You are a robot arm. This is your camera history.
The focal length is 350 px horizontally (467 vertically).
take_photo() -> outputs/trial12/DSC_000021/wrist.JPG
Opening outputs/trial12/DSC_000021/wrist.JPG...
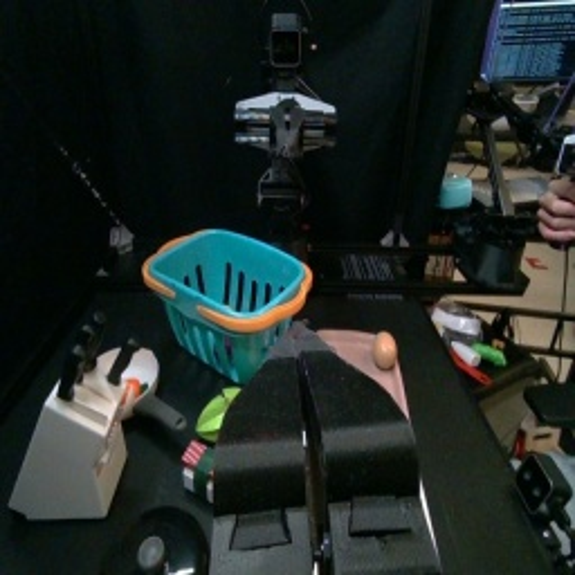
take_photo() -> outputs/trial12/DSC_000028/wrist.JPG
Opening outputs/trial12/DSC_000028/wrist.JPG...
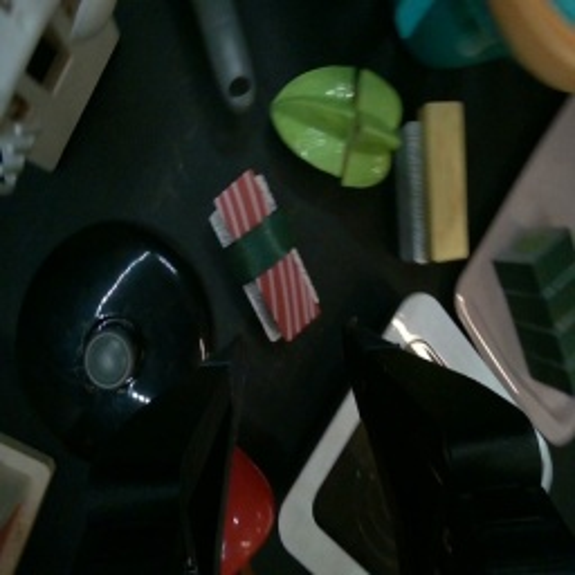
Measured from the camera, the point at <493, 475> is 71 millimeters away.
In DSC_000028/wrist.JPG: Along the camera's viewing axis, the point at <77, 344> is 224 millimeters out.
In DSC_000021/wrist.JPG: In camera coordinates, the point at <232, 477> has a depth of 70 millimeters.
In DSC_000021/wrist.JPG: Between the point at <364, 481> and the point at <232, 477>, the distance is 27 millimeters.
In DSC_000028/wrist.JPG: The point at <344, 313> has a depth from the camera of 262 millimeters.
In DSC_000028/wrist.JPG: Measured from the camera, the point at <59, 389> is 224 millimeters away.
